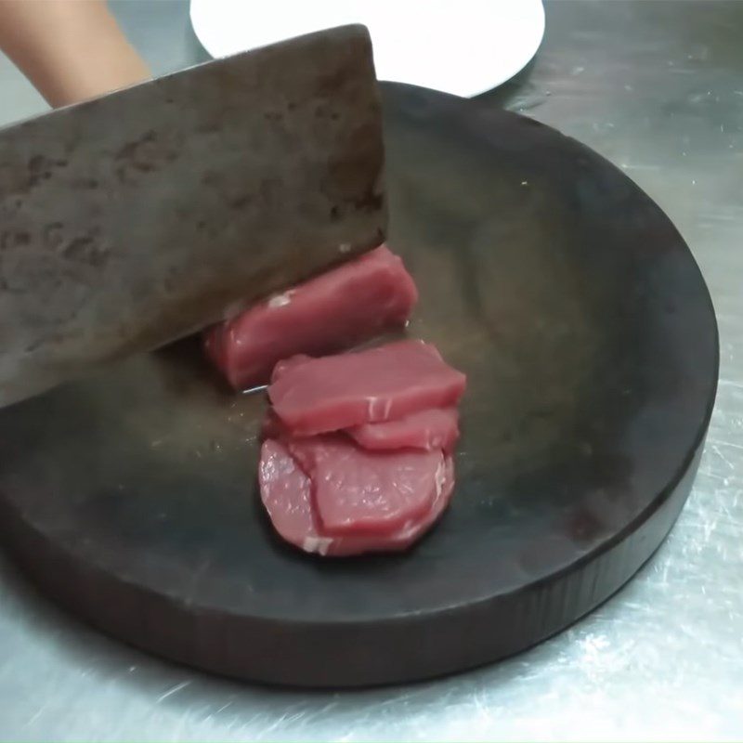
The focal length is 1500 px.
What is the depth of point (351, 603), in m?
0.588
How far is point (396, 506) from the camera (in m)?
0.601
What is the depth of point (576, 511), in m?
0.615
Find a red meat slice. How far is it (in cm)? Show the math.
Position in the image: (314, 318)
Edge pixels: (214, 360), (409, 277)
Apparent size = sqrt((409 - 214)^2 + (360 - 277)^2) = 212 px
True size: about 9.6 cm
Distance = focal length * true size / apparent size = 1500 * 9.6 / 212 = 67.9 cm
